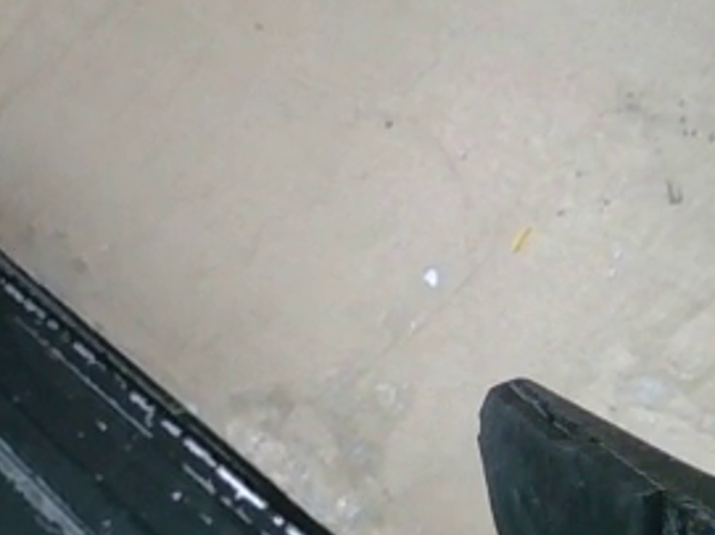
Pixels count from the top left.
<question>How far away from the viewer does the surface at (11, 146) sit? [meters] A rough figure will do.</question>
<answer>It's roughly 0.51m from the lens.</answer>
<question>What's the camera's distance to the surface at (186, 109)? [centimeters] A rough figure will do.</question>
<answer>Approximately 47cm.</answer>
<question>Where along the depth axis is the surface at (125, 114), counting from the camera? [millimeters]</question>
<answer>Looks like 484mm.</answer>
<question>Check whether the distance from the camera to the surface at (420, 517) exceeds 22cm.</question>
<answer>Yes</answer>
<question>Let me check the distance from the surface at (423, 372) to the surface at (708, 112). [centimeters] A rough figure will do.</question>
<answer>12cm</answer>
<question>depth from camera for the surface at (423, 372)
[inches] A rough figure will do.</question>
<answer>That's 16in.</answer>
